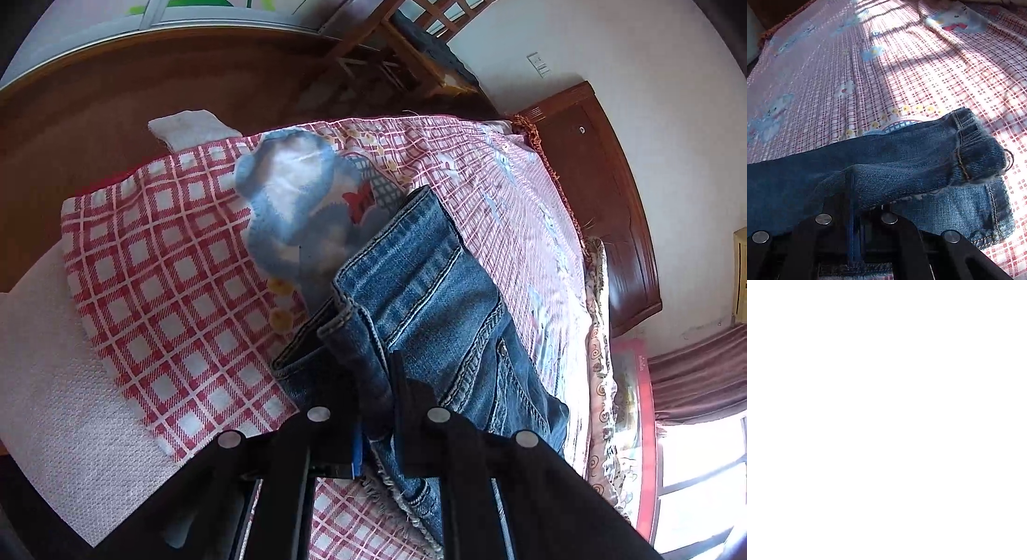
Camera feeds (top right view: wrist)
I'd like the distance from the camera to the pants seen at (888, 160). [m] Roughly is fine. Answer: 0.21 meters
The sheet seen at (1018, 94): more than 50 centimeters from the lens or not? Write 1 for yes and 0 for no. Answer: 0
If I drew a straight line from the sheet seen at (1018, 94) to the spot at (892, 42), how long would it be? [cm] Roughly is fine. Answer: 28 centimeters
